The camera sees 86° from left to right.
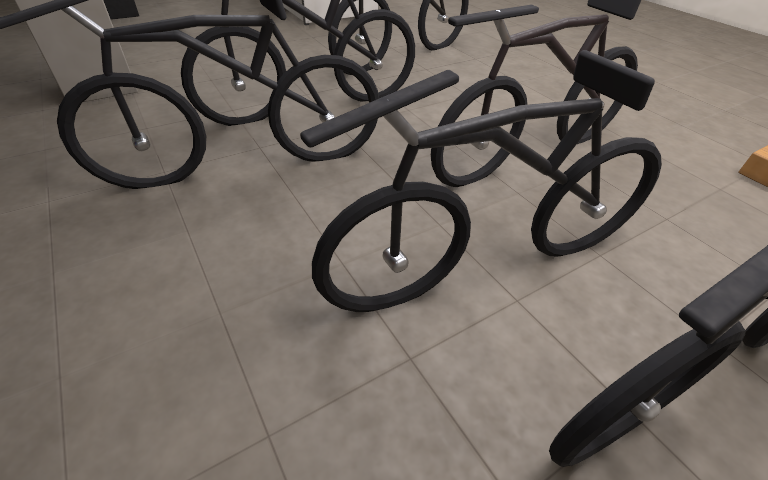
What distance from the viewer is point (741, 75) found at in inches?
159.91

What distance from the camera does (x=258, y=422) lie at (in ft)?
4.849

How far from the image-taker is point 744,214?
246.7 cm

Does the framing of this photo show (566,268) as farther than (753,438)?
Yes

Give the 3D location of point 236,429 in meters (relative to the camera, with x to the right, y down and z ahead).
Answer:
(-0.520, 0.668, 1.457)

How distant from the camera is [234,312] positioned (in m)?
1.811

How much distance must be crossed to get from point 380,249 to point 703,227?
186.4 centimetres

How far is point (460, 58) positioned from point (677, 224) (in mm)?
2577

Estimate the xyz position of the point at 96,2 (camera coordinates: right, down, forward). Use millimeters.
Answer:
(-1947, -1608, 2799)

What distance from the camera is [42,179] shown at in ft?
7.954

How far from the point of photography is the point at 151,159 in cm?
261.6

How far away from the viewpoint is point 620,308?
191.7 cm

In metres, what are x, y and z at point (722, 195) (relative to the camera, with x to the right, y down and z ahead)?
(2.127, -0.280, 2.597)

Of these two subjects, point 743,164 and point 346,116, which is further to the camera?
point 743,164

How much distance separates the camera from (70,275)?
6.301 ft

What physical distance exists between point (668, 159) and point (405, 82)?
2102mm

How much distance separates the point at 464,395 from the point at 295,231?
3.874 ft

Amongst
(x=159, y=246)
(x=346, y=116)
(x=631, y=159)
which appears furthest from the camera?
(x=631, y=159)

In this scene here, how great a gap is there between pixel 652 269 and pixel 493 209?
2.804 feet

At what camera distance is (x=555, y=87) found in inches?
144.49

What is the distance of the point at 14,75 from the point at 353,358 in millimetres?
3837

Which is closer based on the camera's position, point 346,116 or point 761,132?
point 346,116

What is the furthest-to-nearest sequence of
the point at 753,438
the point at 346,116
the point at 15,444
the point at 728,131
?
the point at 728,131 → the point at 753,438 → the point at 15,444 → the point at 346,116
